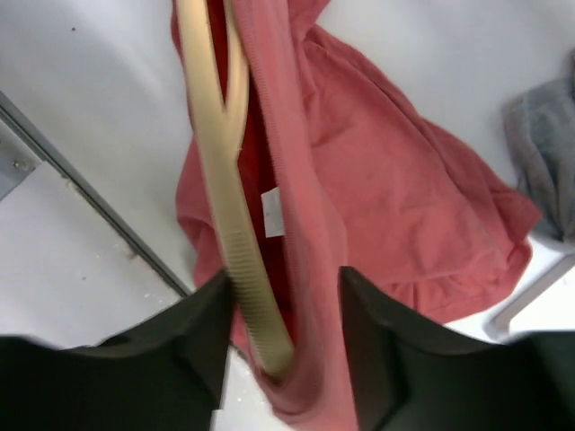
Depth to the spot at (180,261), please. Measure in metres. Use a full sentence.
From the look of it, the spot at (180,261) is 0.373 metres from the camera.
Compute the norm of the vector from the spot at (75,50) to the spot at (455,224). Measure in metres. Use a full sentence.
The spot at (455,224) lies at a distance from the spot at (75,50) of about 0.410 metres.
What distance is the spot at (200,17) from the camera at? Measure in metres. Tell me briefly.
The spot at (200,17) sits 0.120 metres from the camera.
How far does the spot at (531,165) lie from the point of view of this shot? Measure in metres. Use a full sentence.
From the lens, the spot at (531,165) is about 0.384 metres away.
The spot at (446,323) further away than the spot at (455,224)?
Yes.
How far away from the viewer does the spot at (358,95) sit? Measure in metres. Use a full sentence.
Looking through the camera, the spot at (358,95) is about 0.359 metres away.
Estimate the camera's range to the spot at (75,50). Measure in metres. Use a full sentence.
In this image, the depth of the spot at (75,50) is roughly 0.342 metres.
